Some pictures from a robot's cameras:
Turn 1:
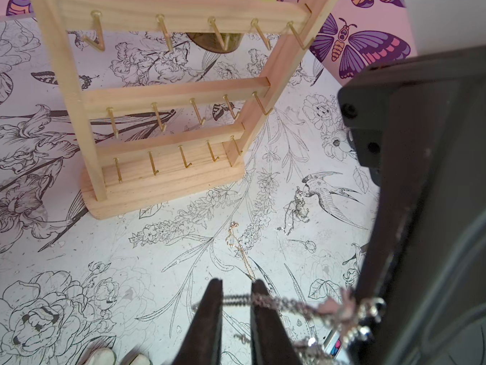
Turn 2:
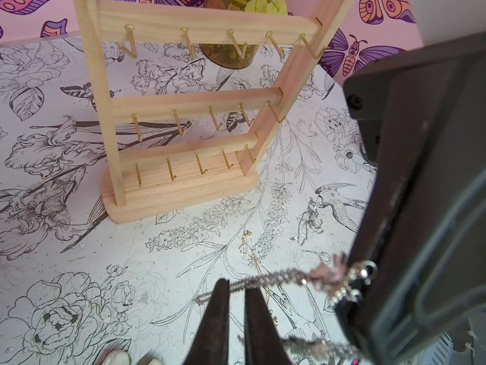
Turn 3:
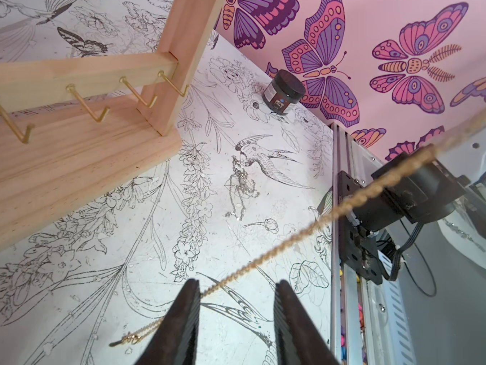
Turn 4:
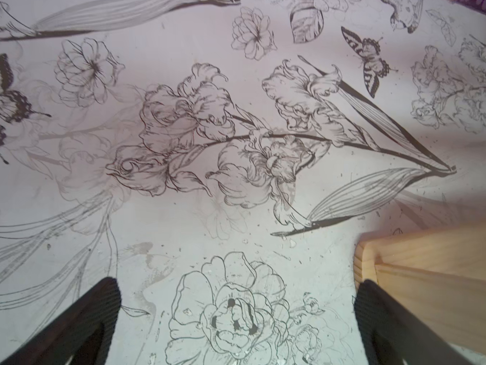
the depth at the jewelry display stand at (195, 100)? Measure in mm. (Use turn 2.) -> It's roughly 267 mm from the lens.
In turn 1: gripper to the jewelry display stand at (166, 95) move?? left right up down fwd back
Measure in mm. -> 72 mm left, 29 mm up and 180 mm forward to reach the jewelry display stand at (166, 95).
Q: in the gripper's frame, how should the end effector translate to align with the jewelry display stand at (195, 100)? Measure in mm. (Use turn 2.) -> 48 mm left and 18 mm up.
